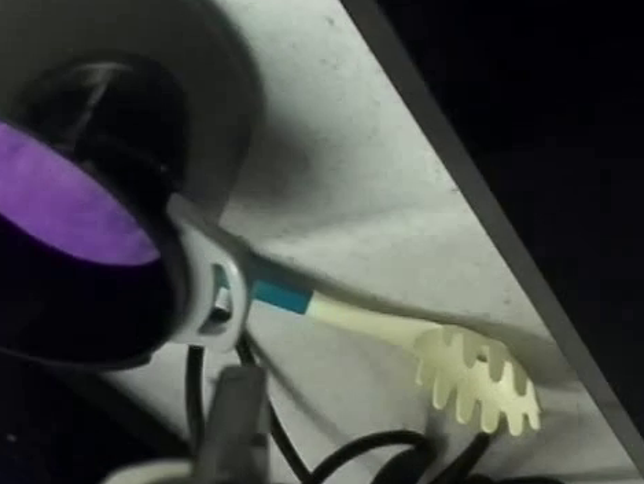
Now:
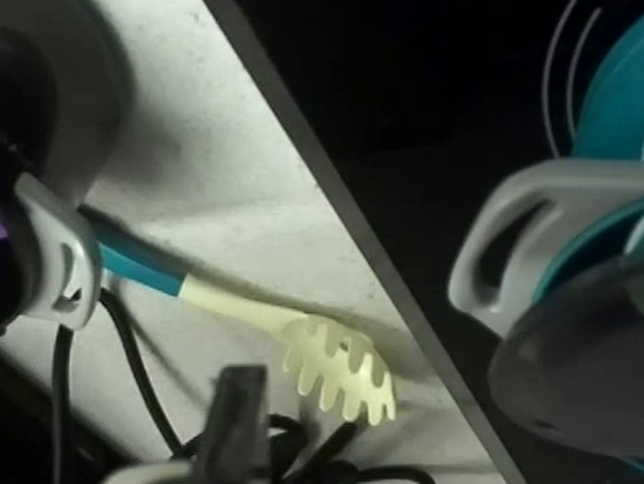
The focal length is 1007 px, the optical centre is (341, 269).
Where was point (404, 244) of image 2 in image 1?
[544, 243]
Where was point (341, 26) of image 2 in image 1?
[489, 19]
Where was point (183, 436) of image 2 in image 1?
[308, 461]
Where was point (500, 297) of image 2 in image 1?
out of view
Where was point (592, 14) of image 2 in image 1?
out of view
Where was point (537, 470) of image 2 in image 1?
out of view
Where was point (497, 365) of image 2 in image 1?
out of view
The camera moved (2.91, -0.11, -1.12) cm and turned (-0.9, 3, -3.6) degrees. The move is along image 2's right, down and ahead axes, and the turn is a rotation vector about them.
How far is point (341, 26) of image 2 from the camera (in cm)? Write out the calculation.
In image 1: (489, 19)
Lens distortion: small
Without the rotation = (489, 19) rotated by (0.9, -3, 3.6) degrees = (452, 12)
Disparity in x = 452 − 341 = 111 px
Pixels from centre = 452 − 341 = 111 px
Depth = (focal length × move right − pixels from centre × move ahead) ÷ disparity = (1007 × 2.91 − 111 × (-1.12)) ÷ 111 = (2930.37 − (-124.32)) ÷ 111 = 3054.69 ÷ 111 = 27.5 cm
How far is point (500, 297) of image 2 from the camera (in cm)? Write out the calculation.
In image 1: out of view, so can't triangulate
Depth by eye ≈ 21.7 cm
